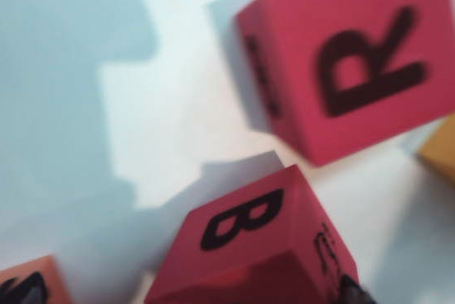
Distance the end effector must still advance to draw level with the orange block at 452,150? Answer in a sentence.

Only counting the approach direction, the orange block at 452,150 is forward of the fingertip plane by 6.2 centimetres.

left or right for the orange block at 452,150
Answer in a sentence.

The side of the gripper that the orange block at 452,150 is on is the right.

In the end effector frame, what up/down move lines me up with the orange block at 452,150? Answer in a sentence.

Viewed through the wrist-mounted camera, the orange block at 452,150 is displaced vertically from the gripper's boresight by 0.4 centimetres up.

